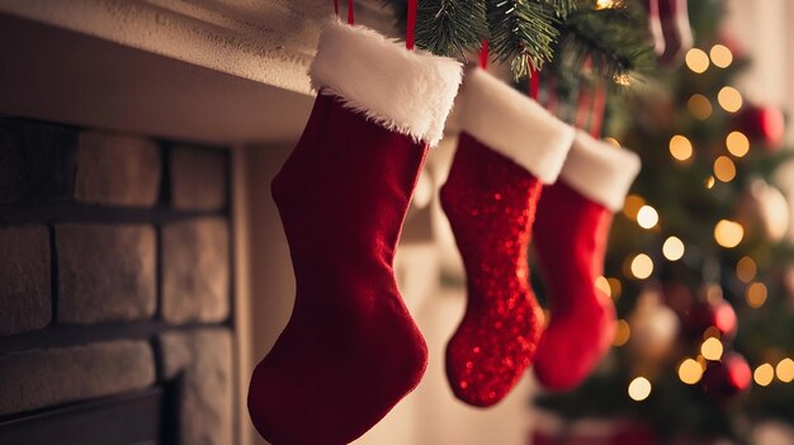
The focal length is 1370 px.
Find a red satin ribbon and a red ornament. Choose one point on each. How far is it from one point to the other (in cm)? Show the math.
Red satin ribbon: pixel (598, 110), depth: about 208.7 cm
Red ornament: pixel (726, 378), depth: about 238.1 cm
Gap across the image: about 51.5 cm
Depth gap = 238.1 - 208.7 = 29.4 cm
Straight-line distance = sqrt(gap across the image^2 + depth gap^2) = sqrt(51.5^2 + 29.4^2) = 59.3 cm
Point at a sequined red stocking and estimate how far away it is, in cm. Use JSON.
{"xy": [497, 231], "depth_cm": 172.7}
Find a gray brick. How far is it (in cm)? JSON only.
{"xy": [195, 270], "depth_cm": 186.8}
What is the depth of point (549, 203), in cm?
198.8
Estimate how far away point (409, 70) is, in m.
1.499
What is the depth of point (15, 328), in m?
1.592
